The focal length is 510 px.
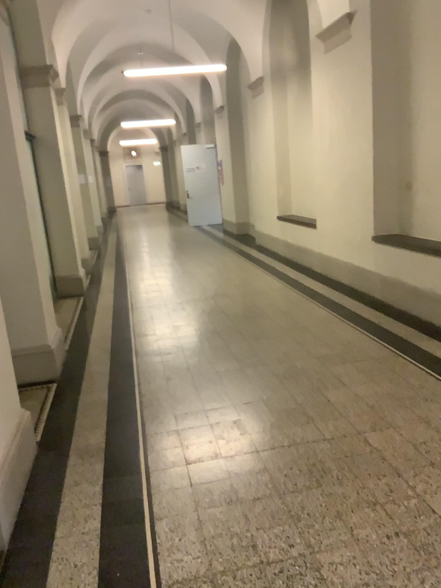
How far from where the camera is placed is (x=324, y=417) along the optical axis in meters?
3.14

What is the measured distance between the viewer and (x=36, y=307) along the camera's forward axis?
4.03 meters

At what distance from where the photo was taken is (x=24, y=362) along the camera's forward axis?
4079mm

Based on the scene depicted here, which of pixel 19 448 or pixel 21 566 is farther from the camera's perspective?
pixel 19 448

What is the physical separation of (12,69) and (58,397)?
8.22ft

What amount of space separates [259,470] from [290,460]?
182 mm

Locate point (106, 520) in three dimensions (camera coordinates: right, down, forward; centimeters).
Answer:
(-52, 103, 235)

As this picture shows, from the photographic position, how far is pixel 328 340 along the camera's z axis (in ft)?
14.8

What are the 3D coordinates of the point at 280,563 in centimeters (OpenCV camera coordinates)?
(24, 106, 204)

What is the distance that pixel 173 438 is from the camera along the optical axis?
119 inches

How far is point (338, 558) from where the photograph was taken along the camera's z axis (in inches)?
80.1

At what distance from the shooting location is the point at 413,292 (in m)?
4.99

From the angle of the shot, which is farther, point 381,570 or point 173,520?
point 173,520

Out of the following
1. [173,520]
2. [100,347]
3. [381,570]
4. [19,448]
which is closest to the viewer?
[381,570]

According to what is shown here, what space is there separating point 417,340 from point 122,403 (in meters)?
2.46

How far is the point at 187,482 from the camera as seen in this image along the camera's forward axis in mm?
2600

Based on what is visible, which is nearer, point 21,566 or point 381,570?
point 381,570

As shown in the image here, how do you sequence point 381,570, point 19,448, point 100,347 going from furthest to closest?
point 100,347 → point 19,448 → point 381,570

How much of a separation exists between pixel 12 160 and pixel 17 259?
0.74m

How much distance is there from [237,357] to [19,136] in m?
2.40

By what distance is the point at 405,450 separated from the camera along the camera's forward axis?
8.96ft

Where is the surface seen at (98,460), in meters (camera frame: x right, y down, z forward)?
(-0.68, 0.93, 2.89)

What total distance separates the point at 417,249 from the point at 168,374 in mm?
2636
